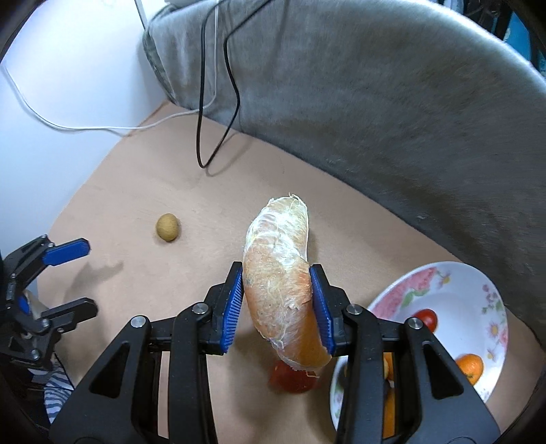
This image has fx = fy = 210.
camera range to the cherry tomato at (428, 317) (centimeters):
11.5
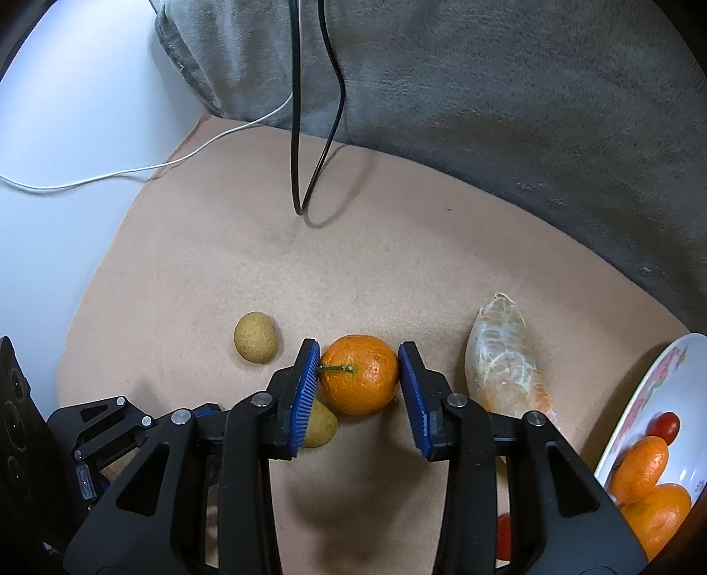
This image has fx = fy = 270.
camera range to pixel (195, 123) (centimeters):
26.4
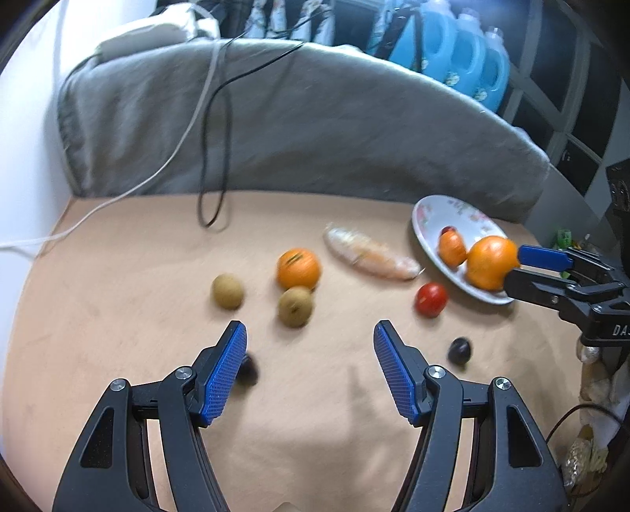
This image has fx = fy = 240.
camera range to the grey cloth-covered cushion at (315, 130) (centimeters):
24.1
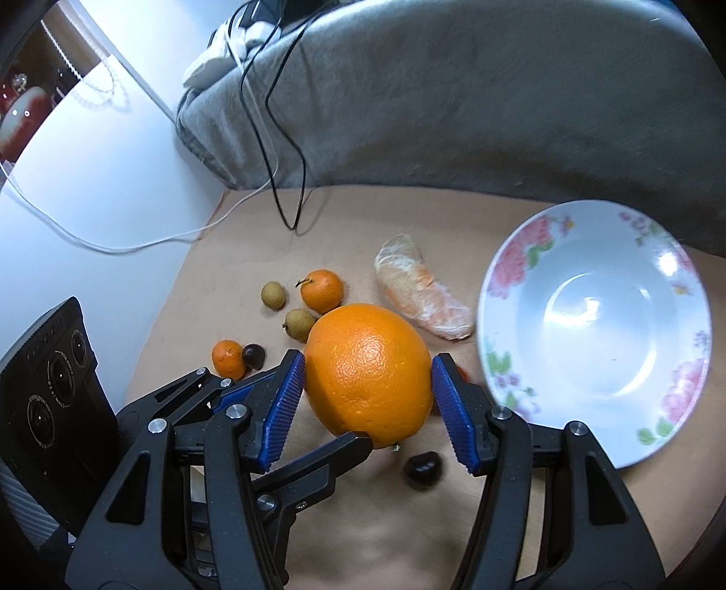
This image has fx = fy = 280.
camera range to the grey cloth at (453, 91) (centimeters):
15.4
